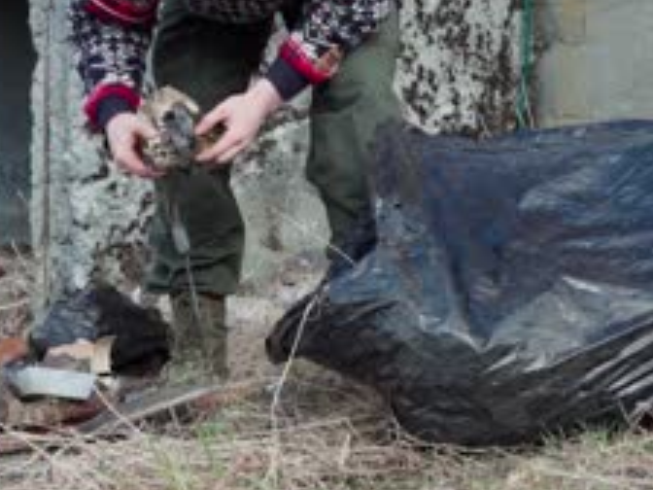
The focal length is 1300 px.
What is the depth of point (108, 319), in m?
3.137
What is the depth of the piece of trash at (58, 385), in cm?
272.3
